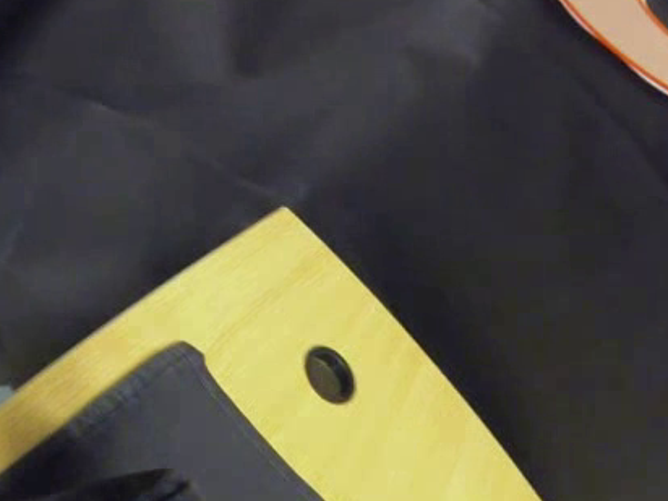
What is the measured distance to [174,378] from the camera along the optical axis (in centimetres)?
30.1

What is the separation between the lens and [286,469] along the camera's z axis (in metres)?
0.31

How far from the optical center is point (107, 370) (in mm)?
284

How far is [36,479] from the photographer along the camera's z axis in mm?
207

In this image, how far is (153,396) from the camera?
0.28 m

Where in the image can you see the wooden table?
[433, 443]

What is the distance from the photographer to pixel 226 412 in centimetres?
30.9

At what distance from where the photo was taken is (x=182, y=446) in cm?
27.4
